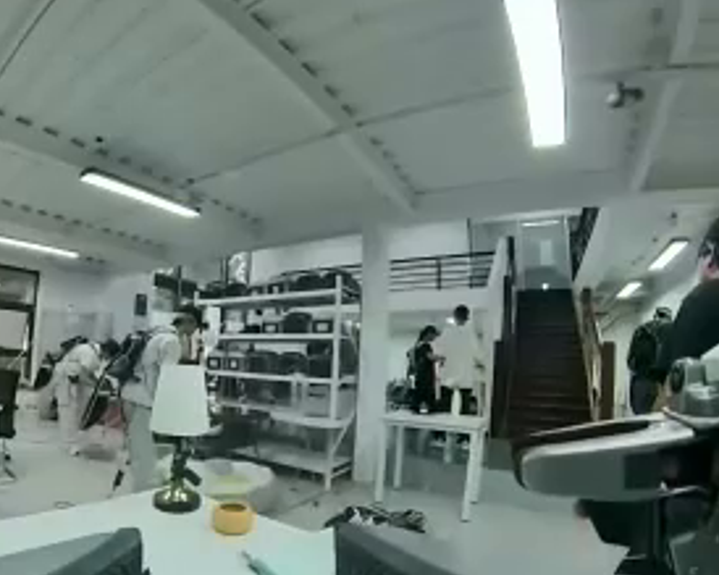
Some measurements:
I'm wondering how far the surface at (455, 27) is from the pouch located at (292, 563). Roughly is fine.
Going straight from the pouch located at (292, 563) to the surface at (455, 27) covers 236 centimetres.
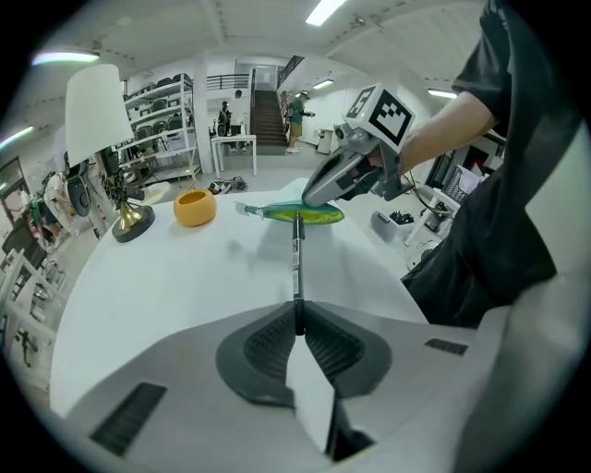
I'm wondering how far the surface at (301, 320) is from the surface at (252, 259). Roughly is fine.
Going straight from the surface at (252, 259) to the surface at (301, 320) covers 15 centimetres.
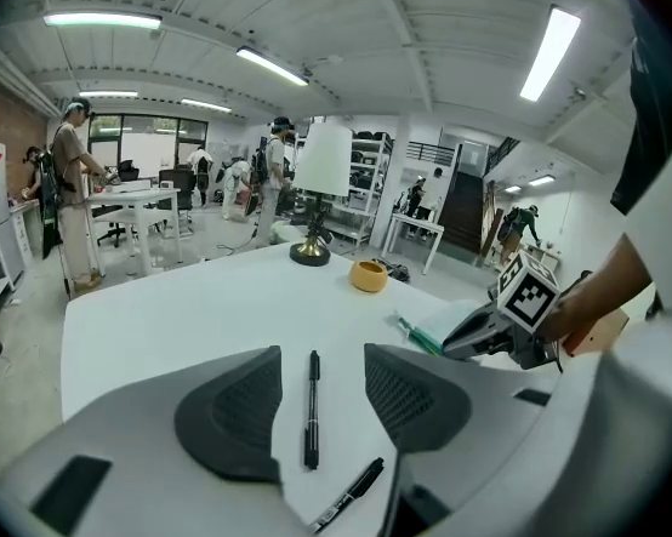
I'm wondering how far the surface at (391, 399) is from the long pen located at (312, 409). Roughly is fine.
Going straight from the long pen located at (312, 409) to the surface at (391, 399) covers 16 centimetres.
